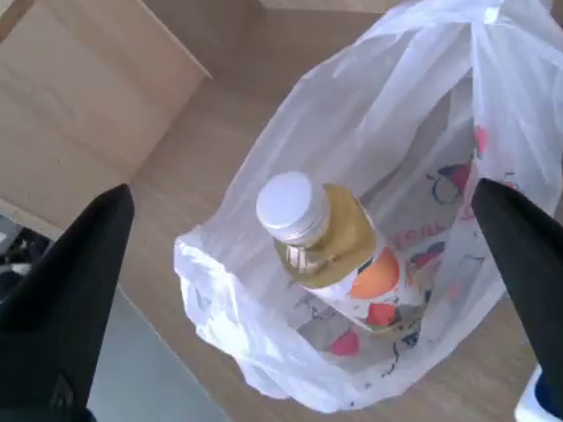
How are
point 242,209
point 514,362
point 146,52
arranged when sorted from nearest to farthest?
point 514,362, point 242,209, point 146,52

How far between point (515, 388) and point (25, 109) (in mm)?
590

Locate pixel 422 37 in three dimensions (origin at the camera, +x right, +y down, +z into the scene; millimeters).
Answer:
(104, -128, 325)

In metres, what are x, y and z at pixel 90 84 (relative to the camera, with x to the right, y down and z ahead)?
(-0.253, -0.169, 0.567)

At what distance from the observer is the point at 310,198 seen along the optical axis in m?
0.24

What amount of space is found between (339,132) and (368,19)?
0.711ft

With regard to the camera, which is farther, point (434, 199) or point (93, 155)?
point (93, 155)

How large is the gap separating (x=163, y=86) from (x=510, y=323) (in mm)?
528

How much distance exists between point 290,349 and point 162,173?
0.42 metres

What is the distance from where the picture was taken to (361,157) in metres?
0.41

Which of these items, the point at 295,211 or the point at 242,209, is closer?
the point at 295,211

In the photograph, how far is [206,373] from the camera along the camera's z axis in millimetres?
423

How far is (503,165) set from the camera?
1.012 feet

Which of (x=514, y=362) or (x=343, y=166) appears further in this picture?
(x=343, y=166)

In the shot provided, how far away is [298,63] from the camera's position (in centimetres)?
57.7

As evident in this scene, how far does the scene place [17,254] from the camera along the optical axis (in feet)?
5.81

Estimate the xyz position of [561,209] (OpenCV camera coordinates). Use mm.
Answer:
(211, -1, 332)

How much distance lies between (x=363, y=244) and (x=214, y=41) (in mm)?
471

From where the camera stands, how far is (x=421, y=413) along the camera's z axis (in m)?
0.31

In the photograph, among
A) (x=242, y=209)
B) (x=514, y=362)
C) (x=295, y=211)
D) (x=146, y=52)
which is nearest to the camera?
(x=295, y=211)

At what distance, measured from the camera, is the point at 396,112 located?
39.3 centimetres

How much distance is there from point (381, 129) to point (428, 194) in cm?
7.3

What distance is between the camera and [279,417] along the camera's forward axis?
1.190 ft
